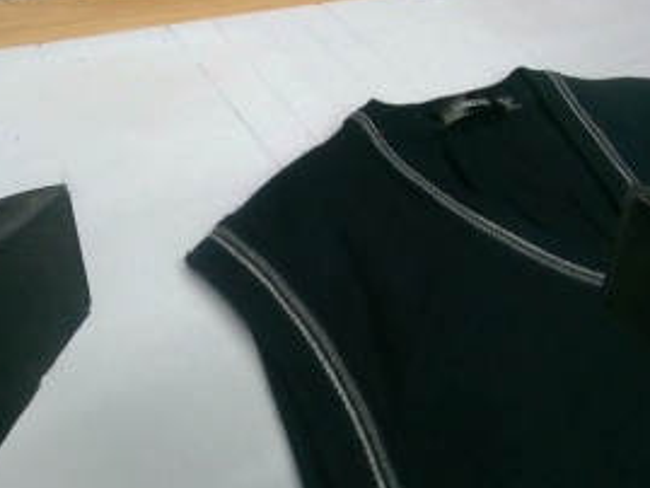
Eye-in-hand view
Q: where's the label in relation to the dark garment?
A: the label is on the inside of the garment's neckline, at the back.
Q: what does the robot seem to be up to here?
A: it looks like it's handling a piece of clothing laid out flat, maybe to fold it.
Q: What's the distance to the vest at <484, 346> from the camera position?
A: It's 0.215 m away.
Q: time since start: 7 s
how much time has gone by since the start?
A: 7 seconds
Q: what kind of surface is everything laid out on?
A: a flat white surface
